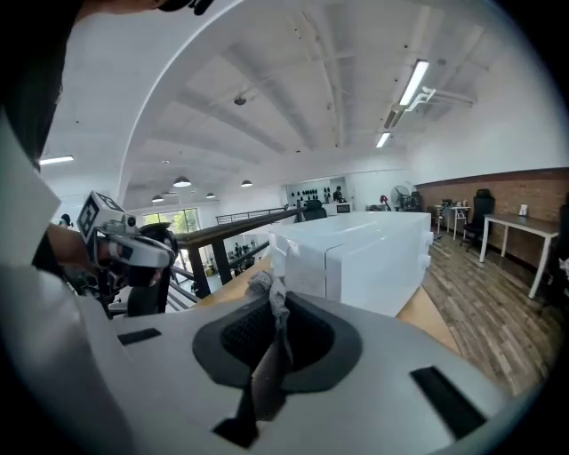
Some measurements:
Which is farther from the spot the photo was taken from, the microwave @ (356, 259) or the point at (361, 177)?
point at (361, 177)
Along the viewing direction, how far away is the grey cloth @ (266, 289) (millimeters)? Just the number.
101
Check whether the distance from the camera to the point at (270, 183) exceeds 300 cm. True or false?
true
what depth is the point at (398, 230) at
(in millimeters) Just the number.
206
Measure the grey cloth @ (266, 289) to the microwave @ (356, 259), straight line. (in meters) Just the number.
0.120
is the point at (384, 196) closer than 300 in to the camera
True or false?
true
